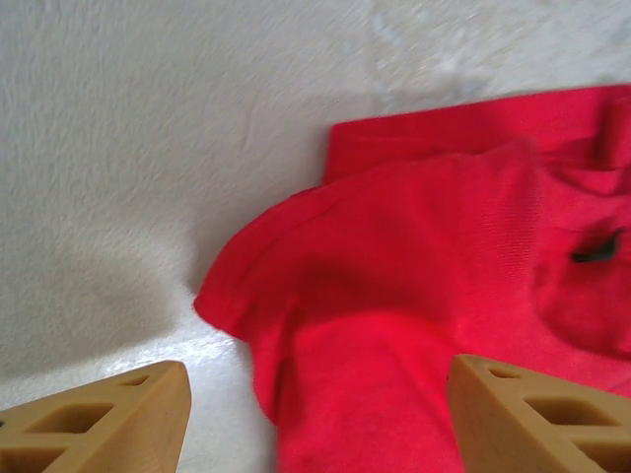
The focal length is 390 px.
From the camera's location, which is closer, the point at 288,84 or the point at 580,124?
the point at 288,84

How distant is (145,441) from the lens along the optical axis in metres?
0.073

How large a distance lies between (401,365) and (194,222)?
0.239ft

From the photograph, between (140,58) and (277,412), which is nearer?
(140,58)

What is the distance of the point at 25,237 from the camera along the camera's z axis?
0.085 metres

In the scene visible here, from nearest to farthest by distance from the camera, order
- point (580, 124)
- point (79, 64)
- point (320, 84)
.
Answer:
point (79, 64) < point (320, 84) < point (580, 124)

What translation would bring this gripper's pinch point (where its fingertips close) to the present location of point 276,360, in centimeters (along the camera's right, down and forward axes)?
(-1.1, 0.1, 1.3)

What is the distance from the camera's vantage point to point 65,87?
0.080m

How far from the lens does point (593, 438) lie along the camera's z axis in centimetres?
5.8

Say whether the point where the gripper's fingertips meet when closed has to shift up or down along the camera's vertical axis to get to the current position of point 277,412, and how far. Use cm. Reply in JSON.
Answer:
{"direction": "down", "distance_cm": 1.9}

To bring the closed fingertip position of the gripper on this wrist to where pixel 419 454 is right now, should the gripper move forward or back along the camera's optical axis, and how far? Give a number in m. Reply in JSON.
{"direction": "forward", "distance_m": 0.034}

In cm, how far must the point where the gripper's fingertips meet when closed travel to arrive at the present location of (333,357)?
1.5

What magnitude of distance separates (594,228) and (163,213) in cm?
15.6

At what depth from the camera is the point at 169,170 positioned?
9.3cm

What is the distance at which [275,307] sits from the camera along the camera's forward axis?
0.104 meters

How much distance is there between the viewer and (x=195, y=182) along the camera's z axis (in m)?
0.097

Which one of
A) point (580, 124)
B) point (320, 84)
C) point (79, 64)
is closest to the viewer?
point (79, 64)

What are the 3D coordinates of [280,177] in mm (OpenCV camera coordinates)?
(-8, -15, 105)

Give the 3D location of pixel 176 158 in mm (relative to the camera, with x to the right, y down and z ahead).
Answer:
(-33, -18, 93)

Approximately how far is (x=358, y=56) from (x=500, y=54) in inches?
2.07

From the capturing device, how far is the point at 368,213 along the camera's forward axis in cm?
10.5

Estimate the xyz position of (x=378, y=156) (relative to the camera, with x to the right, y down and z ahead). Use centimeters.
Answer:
(1.9, -2.2, 11.0)

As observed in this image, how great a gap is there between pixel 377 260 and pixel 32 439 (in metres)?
0.081

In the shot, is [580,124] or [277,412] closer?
[277,412]

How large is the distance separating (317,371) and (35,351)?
0.234 ft

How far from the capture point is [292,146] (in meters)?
0.104

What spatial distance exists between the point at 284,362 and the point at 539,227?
0.278 feet
